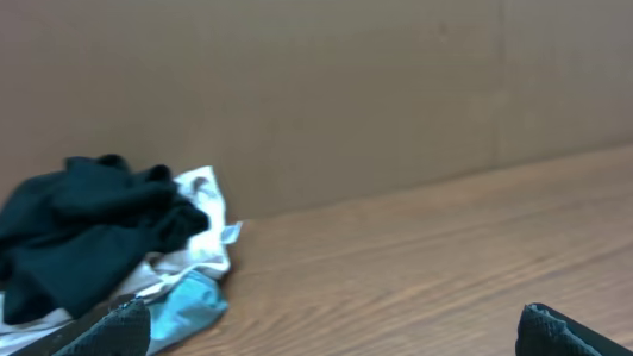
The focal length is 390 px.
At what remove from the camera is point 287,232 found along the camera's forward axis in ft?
1.892

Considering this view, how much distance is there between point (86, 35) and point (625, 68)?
2.716 feet

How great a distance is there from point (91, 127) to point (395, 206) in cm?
45.3

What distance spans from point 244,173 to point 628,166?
2.014 ft

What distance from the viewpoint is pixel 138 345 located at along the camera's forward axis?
0.306ft

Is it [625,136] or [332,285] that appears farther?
[625,136]

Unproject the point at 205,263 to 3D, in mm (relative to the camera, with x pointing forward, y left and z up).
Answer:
(419, 118, -92)

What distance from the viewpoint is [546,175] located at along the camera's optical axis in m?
0.608

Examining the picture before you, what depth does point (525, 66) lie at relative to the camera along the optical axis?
602 mm

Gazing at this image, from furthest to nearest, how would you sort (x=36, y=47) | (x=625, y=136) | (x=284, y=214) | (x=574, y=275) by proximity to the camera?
1. (x=625, y=136)
2. (x=284, y=214)
3. (x=36, y=47)
4. (x=574, y=275)

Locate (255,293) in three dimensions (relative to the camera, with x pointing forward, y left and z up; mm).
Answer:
(452, 71, -134)

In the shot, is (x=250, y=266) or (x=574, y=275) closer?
(x=574, y=275)

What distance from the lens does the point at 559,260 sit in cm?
41.2

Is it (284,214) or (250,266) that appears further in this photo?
(284,214)

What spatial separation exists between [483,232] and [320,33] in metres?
0.346

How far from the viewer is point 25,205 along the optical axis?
41.7 centimetres

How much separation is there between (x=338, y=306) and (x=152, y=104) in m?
0.373

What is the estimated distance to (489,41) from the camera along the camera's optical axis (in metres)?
0.577

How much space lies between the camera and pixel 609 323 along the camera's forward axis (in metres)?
0.322

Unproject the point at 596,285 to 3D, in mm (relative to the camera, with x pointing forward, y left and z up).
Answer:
(366, -279, -107)

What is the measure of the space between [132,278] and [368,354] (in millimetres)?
229

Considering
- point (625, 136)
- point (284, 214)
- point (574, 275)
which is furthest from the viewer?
point (625, 136)

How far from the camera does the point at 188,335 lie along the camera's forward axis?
399mm
